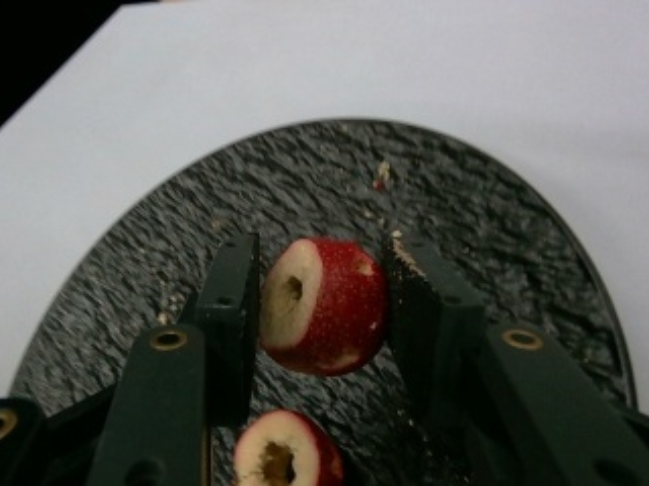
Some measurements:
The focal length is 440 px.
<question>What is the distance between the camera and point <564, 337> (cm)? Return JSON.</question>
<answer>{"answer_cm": 11}</answer>
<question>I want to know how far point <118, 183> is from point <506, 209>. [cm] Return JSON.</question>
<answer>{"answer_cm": 23}</answer>
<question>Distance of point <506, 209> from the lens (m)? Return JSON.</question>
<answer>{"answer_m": 0.14}</answer>
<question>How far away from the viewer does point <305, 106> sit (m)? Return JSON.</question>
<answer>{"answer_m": 0.24}</answer>
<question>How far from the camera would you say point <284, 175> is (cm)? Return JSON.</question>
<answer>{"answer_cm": 19}</answer>
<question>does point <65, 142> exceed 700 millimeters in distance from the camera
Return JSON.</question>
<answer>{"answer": false}</answer>
